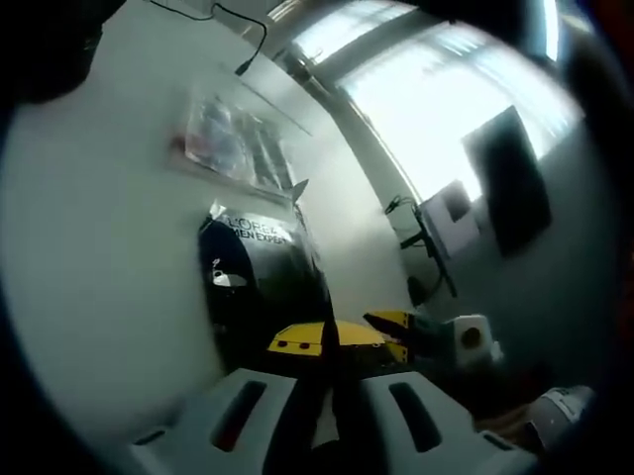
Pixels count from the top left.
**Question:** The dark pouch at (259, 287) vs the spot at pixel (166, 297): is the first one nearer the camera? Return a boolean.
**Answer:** false

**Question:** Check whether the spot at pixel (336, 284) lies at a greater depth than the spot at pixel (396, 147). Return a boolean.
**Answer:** false

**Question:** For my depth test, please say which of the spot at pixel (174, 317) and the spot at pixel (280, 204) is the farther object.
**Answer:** spot at pixel (280, 204)

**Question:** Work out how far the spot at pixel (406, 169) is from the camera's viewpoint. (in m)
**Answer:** 1.290

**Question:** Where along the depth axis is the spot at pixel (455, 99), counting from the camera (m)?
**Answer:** 1.130

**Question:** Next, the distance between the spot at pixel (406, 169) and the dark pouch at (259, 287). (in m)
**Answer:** 1.366

